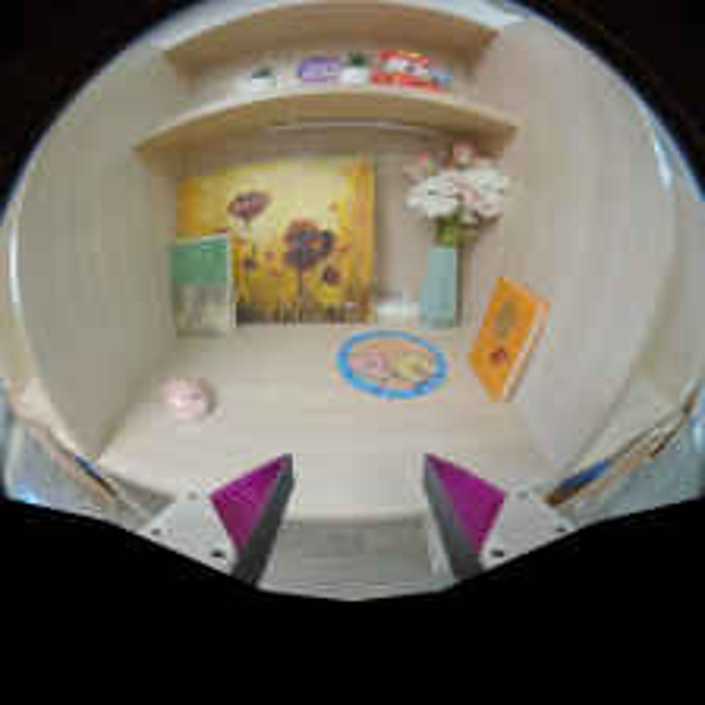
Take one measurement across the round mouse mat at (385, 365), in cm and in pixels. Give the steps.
Actual size: about 21.4 cm
Edges: (338, 365), (445, 365)
Apparent size = 445 - 338 = 107 px
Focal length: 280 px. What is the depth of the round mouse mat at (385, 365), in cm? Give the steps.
Depth = focal length * actual size / apparent size = 280 * 21.4 / 107 = 56.0 cm
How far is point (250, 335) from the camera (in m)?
0.62
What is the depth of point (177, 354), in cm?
54.9
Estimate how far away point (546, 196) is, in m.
0.29
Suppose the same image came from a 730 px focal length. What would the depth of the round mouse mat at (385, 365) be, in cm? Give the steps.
Depth = focal length * actual size / apparent size = 730 * 21.4 / 107 = 146.0 cm
